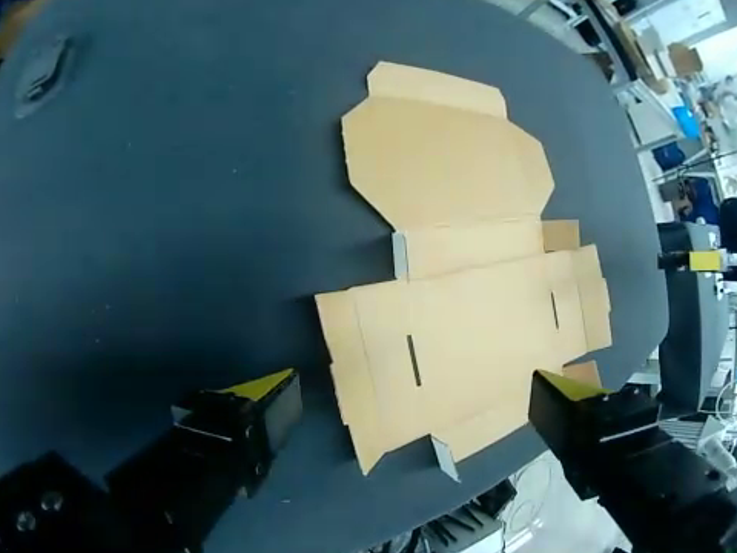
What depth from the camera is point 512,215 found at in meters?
0.32

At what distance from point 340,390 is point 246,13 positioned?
36.9cm

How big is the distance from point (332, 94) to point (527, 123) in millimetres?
268

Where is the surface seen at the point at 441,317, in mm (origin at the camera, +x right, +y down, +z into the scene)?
(63, 36, 277)

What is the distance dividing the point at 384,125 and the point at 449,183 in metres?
0.08

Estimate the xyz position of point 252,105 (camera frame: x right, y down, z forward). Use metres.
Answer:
(-0.104, -0.143, 0.236)

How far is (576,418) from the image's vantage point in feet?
0.23

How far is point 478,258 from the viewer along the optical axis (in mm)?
299

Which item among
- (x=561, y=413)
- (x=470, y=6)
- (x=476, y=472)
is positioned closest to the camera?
(x=561, y=413)

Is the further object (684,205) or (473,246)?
(684,205)

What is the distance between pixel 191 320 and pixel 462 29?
1.567 feet

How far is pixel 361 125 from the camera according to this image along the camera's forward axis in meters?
0.27

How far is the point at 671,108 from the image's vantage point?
949 mm

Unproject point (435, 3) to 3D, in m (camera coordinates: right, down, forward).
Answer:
(0.079, -0.394, 0.336)

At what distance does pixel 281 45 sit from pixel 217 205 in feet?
0.57

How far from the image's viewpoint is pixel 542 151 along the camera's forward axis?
0.35m

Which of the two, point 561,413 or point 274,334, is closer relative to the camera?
point 561,413

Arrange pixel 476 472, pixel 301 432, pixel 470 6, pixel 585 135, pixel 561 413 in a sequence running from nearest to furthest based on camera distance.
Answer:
pixel 561 413
pixel 301 432
pixel 476 472
pixel 470 6
pixel 585 135

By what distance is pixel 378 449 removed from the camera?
0.760 feet

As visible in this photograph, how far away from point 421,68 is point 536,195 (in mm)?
204

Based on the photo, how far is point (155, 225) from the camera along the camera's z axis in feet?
0.66

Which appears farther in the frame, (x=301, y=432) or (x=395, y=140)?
(x=395, y=140)

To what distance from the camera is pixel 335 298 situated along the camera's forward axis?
0.753 ft
